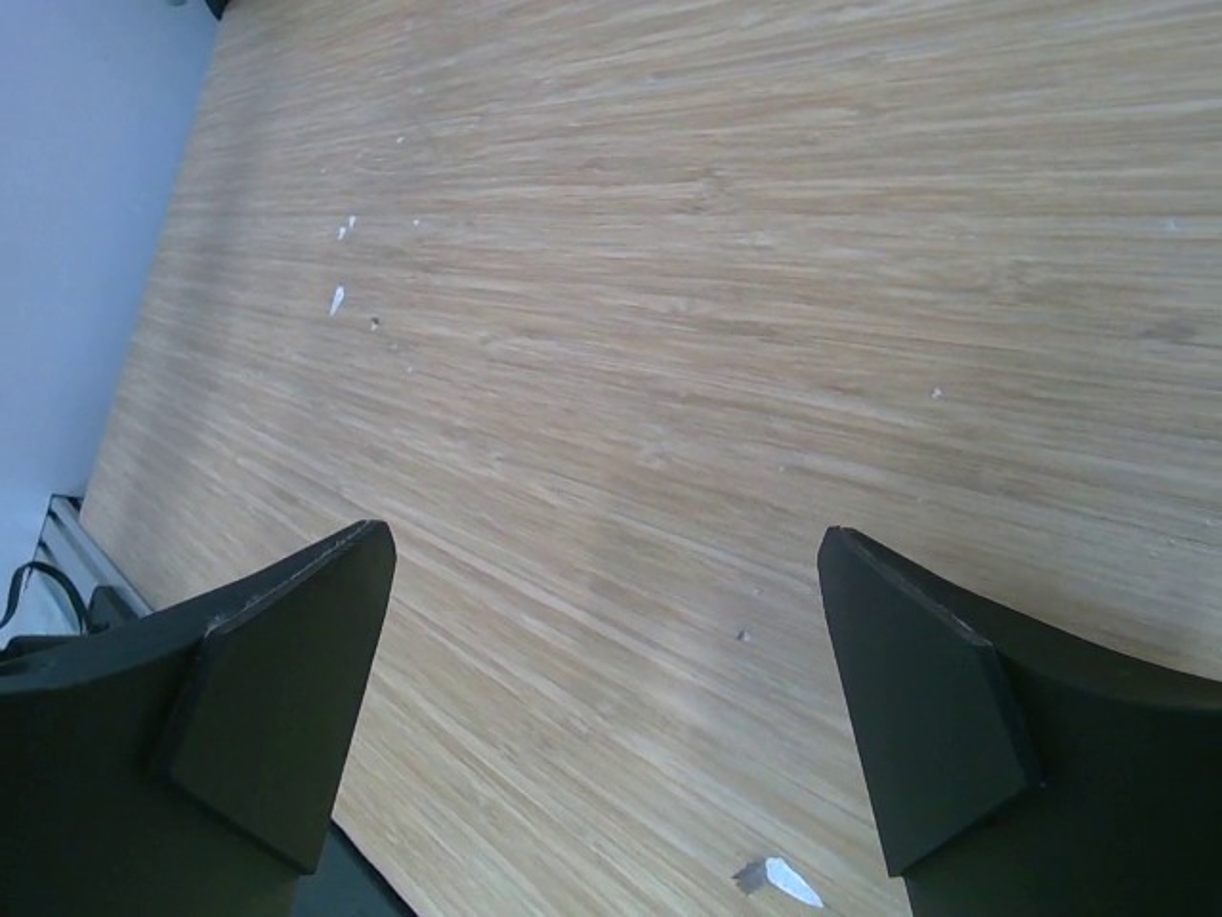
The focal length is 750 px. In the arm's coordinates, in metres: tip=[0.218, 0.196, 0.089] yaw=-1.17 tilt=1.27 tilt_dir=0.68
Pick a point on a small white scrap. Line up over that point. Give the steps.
Small white scrap: pixel (770, 870)
Going straight down, the gripper lands at: (783, 585)
Offset right in the picture ≈ -0.010 m
Offset up in the picture ≈ -0.072 m
Picture right, in the arm's axes = (cos(yaw), sin(yaw)) = (cos(-1.17), sin(-1.17)) = (0.390, -0.921)
Picture up, in the arm's axes = (-sin(yaw), cos(yaw)) = (0.921, 0.390)
Move = offset right · picture right + offset up · picture up = -0.010 · (0.390, -0.921) + (-0.072) · (0.921, 0.390) = (-0.070, -0.019) m
New position = tip + move = (0.218, 0.196) + (-0.070, -0.019) = (0.148, 0.177) m
Distance to move = √((-0.070)² + (-0.019)²) = 0.073 m
Lined up before moving (within 0.02 m)? 0.073 ≥ 0.02, so no
